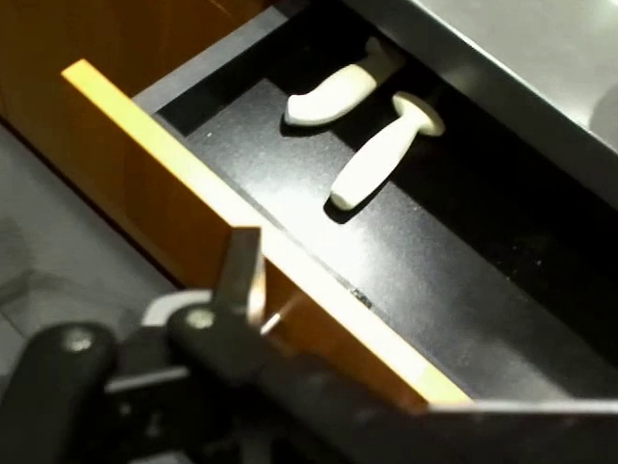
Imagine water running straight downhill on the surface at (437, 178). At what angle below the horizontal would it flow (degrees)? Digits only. 2
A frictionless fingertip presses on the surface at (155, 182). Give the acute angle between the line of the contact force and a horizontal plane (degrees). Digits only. 2
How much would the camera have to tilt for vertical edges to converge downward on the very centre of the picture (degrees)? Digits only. 31
